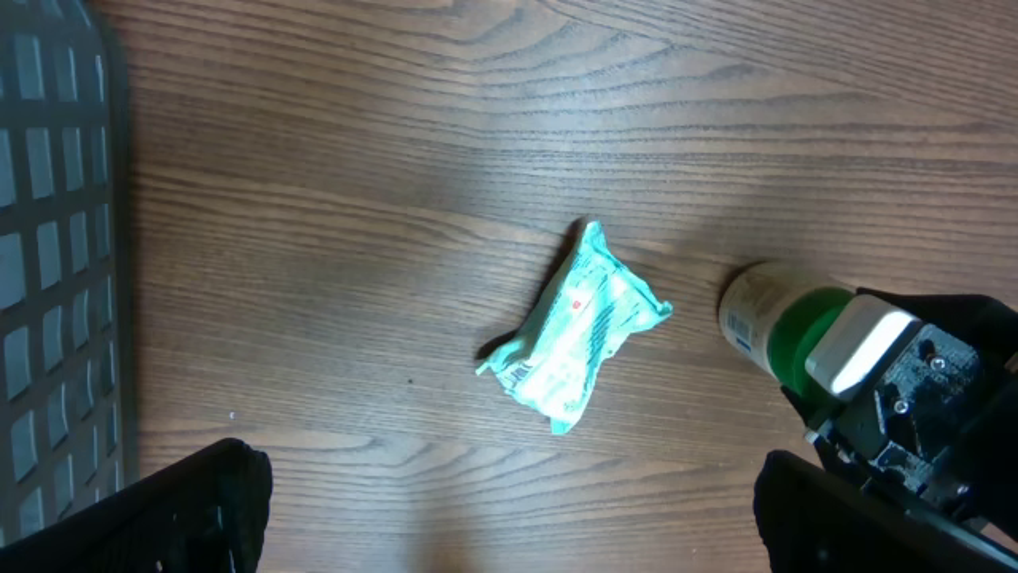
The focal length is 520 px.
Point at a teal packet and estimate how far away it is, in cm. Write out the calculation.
Location: (598, 304)
Edges: (523, 403), (628, 270)
Apparent size = sqrt((628 - 523)**2 + (403 - 270)**2) = 169 px
True size ~ 10.9 cm
Distance from the camera = focal length * true size / apparent size = 520 * 10.9 / 169 = 33.5 cm
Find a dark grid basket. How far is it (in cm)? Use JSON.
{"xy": [69, 460], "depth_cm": 23.6}
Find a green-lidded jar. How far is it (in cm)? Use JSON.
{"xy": [783, 301], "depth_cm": 30.3}
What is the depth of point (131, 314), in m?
0.31
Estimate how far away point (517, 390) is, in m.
0.33
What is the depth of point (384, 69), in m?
0.29
